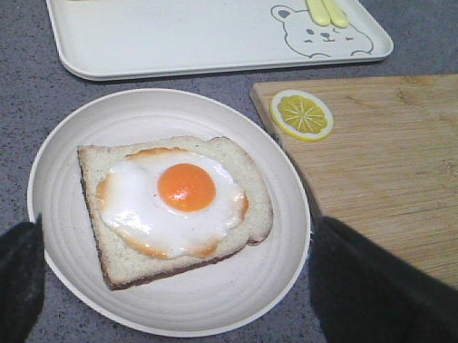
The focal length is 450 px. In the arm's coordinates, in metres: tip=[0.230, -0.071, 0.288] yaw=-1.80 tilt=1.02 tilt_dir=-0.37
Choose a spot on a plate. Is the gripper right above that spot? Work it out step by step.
Plate: pixel (212, 299)
Going straight down, the gripper lands: below the image
Error right in the image ≈ 0.071 m
Error up in the image ≈ 0.055 m
Image right, in the arm's axes = (cos(yaw), sin(yaw)) = (cos(-1.80), sin(-1.80)) = (-0.227, -0.974)
Image up, in the arm's axes = (-sin(yaw), cos(yaw)) = (0.974, -0.227)
Move = error right × image right + error up × image up = 0.071 × (-0.227, -0.974) + 0.055 × (0.974, -0.227) = (0.037, -0.082) m
New position = tip + move = (0.230, -0.071) + (0.037, -0.082) = (0.267, -0.153) m
Length of the move = √(0.037² + (-0.082)²) = 0.090 m
Lined up (within 0.02 m)? 0.090 ≥ 0.02, so no
